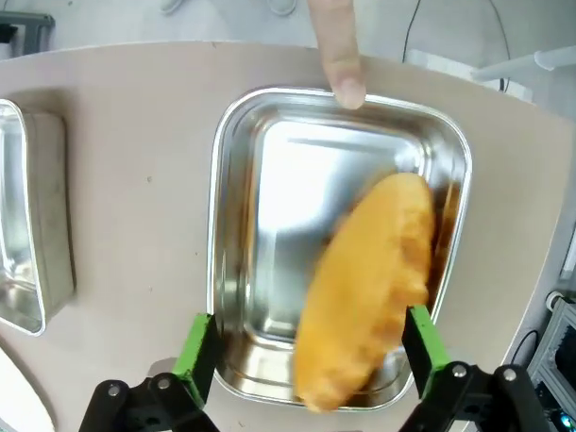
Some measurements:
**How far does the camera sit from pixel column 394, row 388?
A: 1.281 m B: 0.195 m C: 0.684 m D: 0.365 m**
B

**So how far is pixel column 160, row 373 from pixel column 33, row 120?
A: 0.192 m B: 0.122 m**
A

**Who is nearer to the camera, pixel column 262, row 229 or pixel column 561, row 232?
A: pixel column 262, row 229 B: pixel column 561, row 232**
A

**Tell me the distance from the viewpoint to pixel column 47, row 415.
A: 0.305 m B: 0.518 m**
A

